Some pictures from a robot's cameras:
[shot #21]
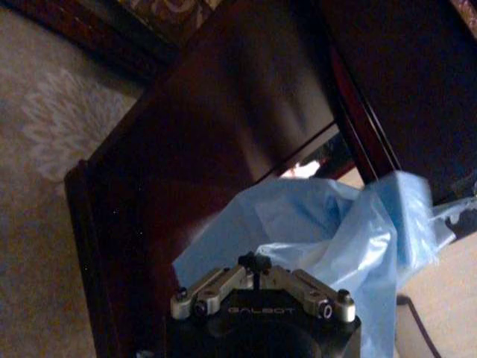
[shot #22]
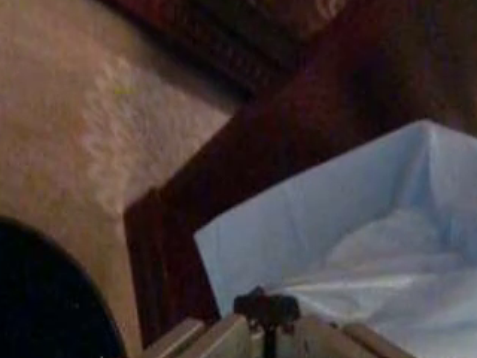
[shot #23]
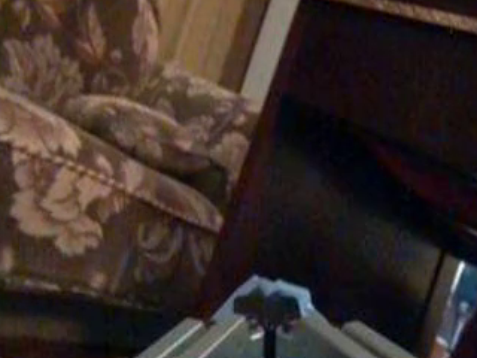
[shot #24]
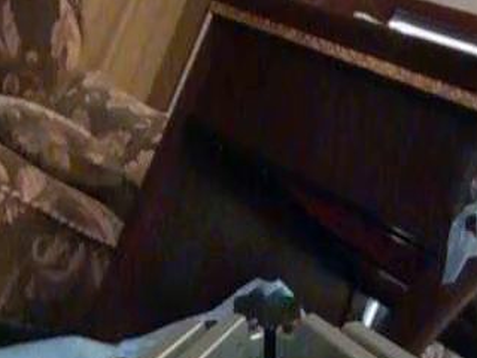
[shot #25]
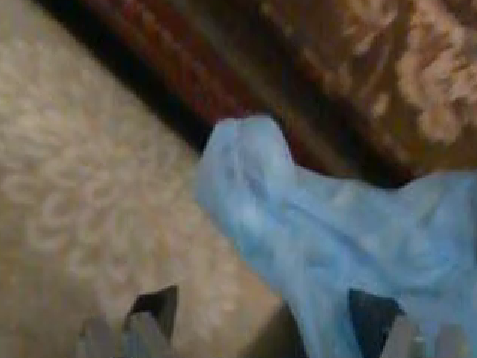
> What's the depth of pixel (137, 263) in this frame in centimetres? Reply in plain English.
Pixel (137, 263) appears at a camera distance of 63.3cm.
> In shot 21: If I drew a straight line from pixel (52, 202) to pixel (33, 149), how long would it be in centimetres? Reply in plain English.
The segment joining pixel (52, 202) and pixel (33, 149) has a length of 11.0cm.
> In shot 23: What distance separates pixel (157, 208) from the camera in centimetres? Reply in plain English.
Pixel (157, 208) lies at roughly 102.9cm from the camera.
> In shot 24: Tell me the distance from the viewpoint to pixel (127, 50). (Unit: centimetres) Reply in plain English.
In camera coordinates, pixel (127, 50) has a depth of 304.6cm.
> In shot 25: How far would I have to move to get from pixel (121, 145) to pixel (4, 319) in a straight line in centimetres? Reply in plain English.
Pixel (121, 145) and pixel (4, 319) are 35.0cm apart.
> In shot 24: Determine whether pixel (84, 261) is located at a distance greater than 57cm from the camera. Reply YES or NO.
YES
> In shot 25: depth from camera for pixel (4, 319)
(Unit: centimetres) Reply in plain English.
Seen from the camera, pixel (4, 319) lies at a depth of 44.7cm.
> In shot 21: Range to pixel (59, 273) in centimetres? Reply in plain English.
The camera is separated from pixel (59, 273) by 54.9cm.
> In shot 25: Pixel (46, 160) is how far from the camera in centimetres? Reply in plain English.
The z-distance from the camera to pixel (46, 160) is 61.3cm.
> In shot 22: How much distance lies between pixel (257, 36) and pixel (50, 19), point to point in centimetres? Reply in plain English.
Measured point to point, pixel (257, 36) and pixel (50, 19) are 47.5cm apart.
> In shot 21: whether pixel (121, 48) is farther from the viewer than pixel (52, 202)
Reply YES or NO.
YES
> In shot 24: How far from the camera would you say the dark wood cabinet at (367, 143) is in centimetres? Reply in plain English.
The z-distance from the camera to the dark wood cabinet at (367, 143) is 57.2cm.
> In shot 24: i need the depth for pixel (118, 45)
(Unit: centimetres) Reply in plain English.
Seen from the camera, pixel (118, 45) lies at a depth of 297.8cm.
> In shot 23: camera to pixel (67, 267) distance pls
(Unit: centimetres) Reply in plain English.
Pixel (67, 267) lies at roughly 86.1cm from the camera.
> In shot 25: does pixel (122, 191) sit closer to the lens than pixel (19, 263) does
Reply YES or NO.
NO
